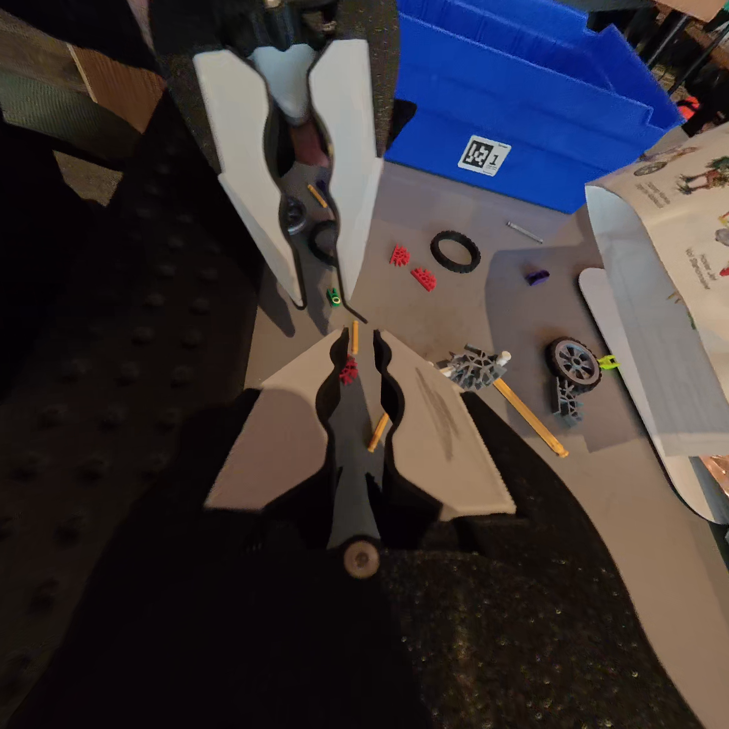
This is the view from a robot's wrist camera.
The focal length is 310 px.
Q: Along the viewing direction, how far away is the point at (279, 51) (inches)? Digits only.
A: 5.3
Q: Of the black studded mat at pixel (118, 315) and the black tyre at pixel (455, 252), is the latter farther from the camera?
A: Yes
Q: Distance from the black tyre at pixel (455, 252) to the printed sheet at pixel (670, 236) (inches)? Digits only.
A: 6.0
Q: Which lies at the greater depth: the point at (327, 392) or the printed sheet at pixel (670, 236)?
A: printed sheet at pixel (670, 236)
